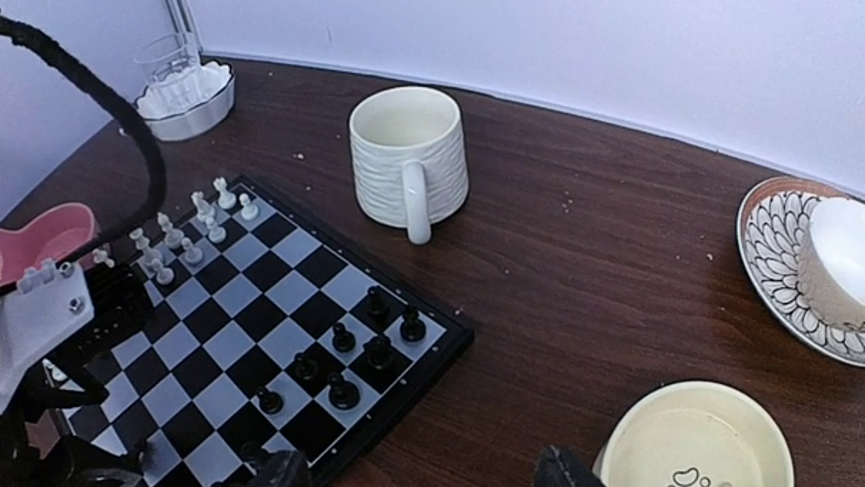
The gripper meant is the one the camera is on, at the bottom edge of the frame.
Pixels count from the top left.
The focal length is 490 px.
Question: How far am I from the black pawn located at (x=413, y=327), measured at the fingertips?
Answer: roughly 23.1 cm

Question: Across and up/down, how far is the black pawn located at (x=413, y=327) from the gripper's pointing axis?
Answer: 0.4 cm to the left; 11.1 cm down

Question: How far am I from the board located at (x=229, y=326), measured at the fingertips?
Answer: roughly 28.5 cm

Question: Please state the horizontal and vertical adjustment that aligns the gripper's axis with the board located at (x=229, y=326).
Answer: 14.1 cm to the left; 12.4 cm down

